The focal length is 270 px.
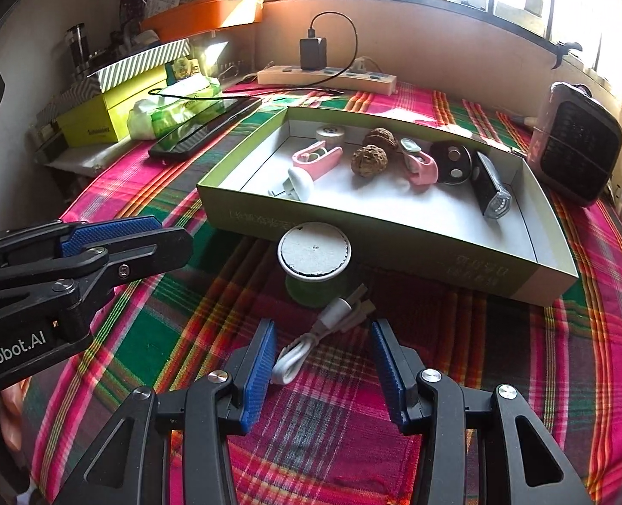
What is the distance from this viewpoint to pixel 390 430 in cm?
9.5

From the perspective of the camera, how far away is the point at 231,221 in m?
0.160

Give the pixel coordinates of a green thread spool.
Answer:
[315, 267]

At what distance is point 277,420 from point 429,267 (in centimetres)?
11.0

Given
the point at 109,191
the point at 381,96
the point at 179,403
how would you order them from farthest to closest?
the point at 381,96 > the point at 109,191 > the point at 179,403

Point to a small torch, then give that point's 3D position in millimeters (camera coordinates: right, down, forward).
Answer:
[491,186], at (139, -52, 165)

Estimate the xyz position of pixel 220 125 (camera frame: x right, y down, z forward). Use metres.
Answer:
(-0.107, -0.149, 0.273)

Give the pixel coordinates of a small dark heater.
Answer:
[577, 143]

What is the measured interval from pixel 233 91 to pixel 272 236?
40.6 cm

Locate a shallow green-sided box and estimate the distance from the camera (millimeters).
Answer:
(534, 272), 107 millimeters

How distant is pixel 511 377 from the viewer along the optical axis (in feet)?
0.332

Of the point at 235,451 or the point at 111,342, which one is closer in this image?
the point at 235,451

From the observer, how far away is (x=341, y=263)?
116mm

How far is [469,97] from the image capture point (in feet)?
1.373

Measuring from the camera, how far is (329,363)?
117 millimetres

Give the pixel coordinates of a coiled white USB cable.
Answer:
(319, 336)

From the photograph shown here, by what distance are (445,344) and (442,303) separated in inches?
0.99

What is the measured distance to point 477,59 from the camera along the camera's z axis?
0.352 metres

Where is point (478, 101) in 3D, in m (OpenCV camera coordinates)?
(0.353, -0.328, 0.413)

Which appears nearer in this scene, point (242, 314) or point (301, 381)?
point (301, 381)

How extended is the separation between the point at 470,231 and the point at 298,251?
13.1 centimetres

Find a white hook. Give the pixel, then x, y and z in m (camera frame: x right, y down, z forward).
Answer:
(300, 182), at (-0.007, -0.045, 0.166)

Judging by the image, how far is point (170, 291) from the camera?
0.146m
